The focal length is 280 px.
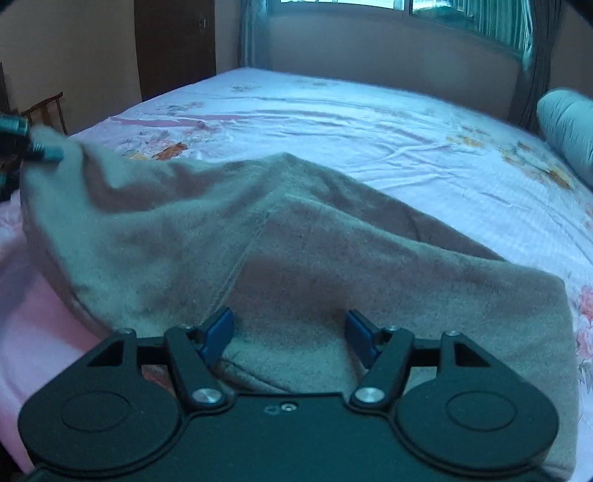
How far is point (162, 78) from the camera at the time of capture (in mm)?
1727

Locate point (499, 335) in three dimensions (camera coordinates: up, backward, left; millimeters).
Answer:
(-55, -138, -137)

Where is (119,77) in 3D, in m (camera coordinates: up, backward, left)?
(1.466, -1.617, 1.447)

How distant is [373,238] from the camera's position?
0.615 feet

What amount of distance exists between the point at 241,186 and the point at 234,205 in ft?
0.094

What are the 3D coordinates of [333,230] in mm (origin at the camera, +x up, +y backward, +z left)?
(15, -190, -29)

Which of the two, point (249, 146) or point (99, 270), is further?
point (249, 146)

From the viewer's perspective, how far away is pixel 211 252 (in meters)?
0.196

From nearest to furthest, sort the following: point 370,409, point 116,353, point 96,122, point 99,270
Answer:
point 370,409, point 116,353, point 99,270, point 96,122

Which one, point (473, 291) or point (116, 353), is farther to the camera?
point (473, 291)

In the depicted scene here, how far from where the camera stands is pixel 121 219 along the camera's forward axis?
0.728ft

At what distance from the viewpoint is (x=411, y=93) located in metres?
0.917

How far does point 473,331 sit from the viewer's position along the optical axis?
14.4 cm

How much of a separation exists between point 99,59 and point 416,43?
7.462 feet

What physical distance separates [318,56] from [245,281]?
1.683 meters

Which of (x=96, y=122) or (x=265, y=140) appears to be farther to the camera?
(x=96, y=122)

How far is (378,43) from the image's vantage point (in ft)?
3.892

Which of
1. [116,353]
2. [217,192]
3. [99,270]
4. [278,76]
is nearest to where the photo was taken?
[116,353]

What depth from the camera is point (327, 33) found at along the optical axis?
4.071 feet

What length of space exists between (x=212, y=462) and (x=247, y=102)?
0.715 metres

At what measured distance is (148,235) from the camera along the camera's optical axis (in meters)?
0.208

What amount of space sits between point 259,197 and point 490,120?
1087mm

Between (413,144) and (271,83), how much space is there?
0.721m
